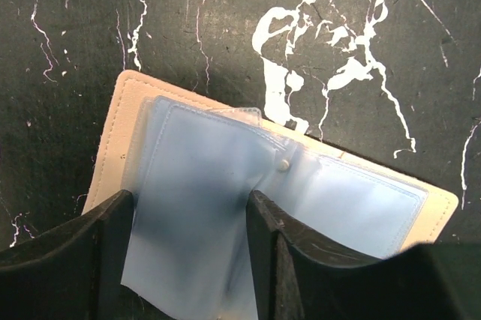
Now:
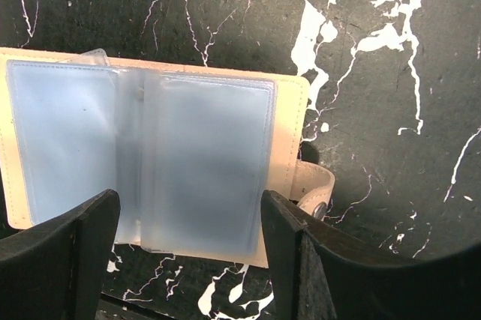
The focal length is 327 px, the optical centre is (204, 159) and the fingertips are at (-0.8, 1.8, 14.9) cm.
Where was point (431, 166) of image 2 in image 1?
[438, 179]
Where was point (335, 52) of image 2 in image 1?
[307, 97]
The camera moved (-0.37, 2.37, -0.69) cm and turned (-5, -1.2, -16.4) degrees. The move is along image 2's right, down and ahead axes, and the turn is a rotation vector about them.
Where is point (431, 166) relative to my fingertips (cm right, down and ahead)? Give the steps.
In image 1: (438, 179)
Lens distortion: small
Corrected for the turn = (438, 179) rotated by (5, 1.2, 16.4) degrees = (435, 217)
Disparity in y = 217 - 166 = 51 px
Pixels from centre = 217 - 159 = 58 px
Depth = (focal length × move down - pixels from centre × move ahead) / disparity = (327 × 2.37 - 58 × (-0.69)) / 51 = (774.99 - (-40.02)) / 51 = 815.01 / 51 = 16.0 cm
Right of the camera ≈ 11.3 cm
Down from the camera ≈ 0.4 cm
Offset = (right, down, depth) - fingertips = (11.3, 0.4, 16.0) - (-0.8, 1.8, 14.9) = (12.1, -1.4, 1.1) cm
Between the fingers? no
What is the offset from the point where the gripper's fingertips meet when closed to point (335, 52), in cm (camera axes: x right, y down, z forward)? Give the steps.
In image 1: (307, 97)
Lens distortion: small
Corrected for the turn = (307, 97) rotated by (5, 1.2, 16.4) degrees = (334, 100)
Disparity in y = 100 - 52 = 48 px
Pixels from centre = 100 - 159 = -59 px
Depth = (focal length × move down - pixels from centre × move ahead) / disparity = (327 × 2.37 - (-59) × (-0.69)) / 48 = (774.99 - 40.71) / 48 = 734.28 / 48 = 15.3 cm
Right of the camera = (x - centre x) × depth / focal length = (335 - 204) × 15.3 / 327 = 6.1 cm
Down from the camera = (y - centre y) × depth / focal length = (52 - 159) × 15.3 / 327 = -5.0 cm
Offset = (right, down, depth) - fingertips = (6.1, -5.0, 15.3) - (-0.8, 1.8, 14.9) = (6.9, -6.8, 0.4) cm
Between the fingers? no
